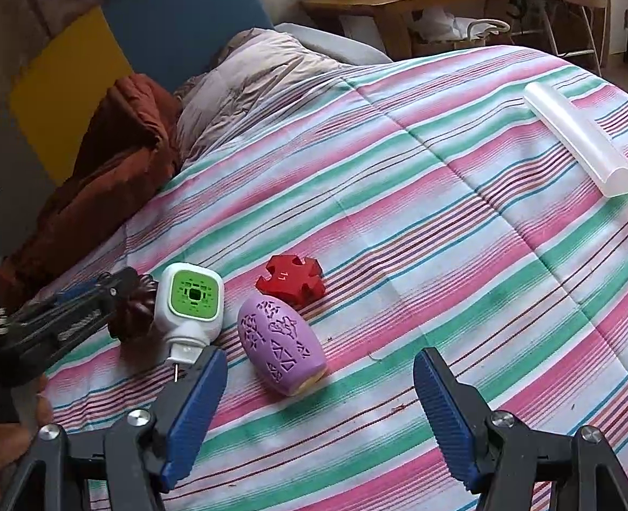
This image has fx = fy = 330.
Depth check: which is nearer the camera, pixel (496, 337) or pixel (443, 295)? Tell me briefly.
Pixel (496, 337) sits closer.
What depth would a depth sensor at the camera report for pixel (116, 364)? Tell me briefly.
Close to 25.3cm.
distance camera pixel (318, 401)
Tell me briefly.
That's 18.6cm.
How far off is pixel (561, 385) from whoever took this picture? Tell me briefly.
It's about 13.7cm away.
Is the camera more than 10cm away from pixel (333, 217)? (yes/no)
Yes
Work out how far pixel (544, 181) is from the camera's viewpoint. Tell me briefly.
Close to 22.0cm.
